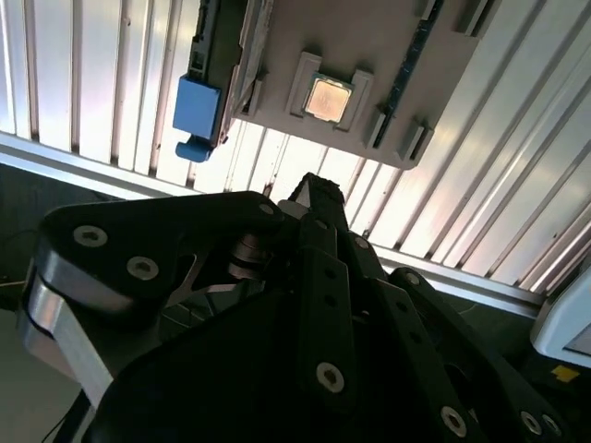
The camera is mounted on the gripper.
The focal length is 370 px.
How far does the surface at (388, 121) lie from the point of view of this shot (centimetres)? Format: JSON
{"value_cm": 31.2}

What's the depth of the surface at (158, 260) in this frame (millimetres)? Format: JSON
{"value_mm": 78}

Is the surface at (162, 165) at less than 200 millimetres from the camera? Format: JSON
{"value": false}

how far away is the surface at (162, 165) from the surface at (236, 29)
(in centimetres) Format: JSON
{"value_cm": 23.7}

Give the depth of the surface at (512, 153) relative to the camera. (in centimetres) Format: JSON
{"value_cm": 35.5}

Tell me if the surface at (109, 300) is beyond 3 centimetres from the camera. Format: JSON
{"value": true}

